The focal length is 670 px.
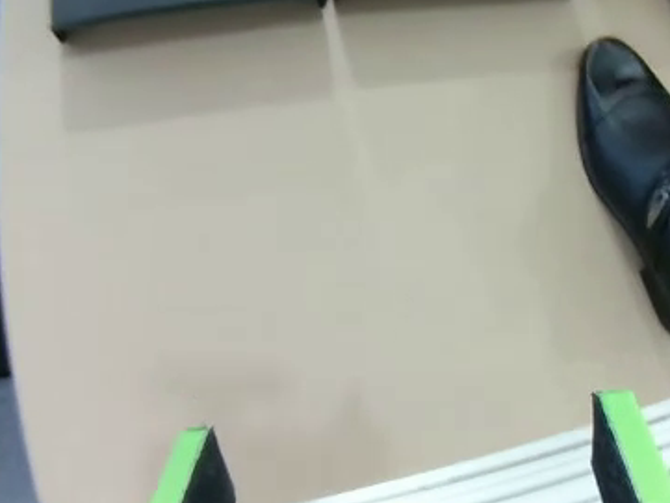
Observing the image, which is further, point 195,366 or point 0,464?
point 0,464

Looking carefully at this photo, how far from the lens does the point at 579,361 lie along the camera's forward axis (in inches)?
19.97

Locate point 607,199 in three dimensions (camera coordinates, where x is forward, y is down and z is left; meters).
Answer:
(0.524, -0.042, -0.224)

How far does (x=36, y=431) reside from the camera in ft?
1.51

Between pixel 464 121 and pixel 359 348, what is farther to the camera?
pixel 464 121

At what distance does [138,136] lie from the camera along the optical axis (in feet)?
1.67

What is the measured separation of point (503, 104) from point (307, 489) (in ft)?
1.13

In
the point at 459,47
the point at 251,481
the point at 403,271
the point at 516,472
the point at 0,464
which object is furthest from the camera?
the point at 0,464

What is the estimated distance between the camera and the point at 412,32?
54.8cm

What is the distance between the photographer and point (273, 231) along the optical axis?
0.51m

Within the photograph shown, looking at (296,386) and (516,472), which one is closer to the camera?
(296,386)

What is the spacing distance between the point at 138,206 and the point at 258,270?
10.4cm

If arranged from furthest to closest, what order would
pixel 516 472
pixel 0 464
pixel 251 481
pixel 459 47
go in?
1. pixel 0 464
2. pixel 516 472
3. pixel 459 47
4. pixel 251 481

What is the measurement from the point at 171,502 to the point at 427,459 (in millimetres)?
390

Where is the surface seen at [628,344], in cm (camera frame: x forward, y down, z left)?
(51.3, 7.7, -23.8)

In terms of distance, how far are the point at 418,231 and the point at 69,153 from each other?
0.28 meters

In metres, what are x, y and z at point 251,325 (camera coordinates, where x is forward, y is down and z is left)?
(0.490, 0.054, 0.061)

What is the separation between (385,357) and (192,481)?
1.235ft

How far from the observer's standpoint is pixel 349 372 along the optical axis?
49.0 cm

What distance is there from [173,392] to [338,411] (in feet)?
0.40

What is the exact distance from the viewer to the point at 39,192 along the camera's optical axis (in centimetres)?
49.4

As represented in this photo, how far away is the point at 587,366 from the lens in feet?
1.66

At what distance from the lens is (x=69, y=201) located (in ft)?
1.62
